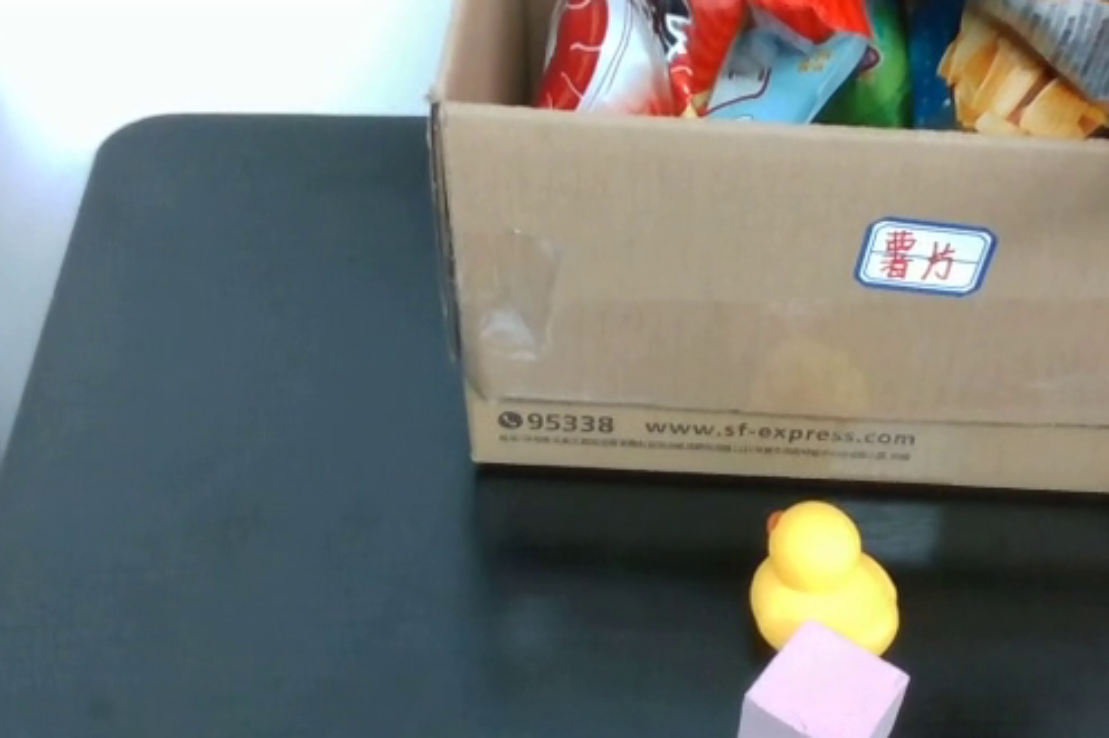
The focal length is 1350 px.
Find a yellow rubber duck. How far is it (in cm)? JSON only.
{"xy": [821, 580], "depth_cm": 43.8}
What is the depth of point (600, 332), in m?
0.441
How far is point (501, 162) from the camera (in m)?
0.387
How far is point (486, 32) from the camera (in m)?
0.446
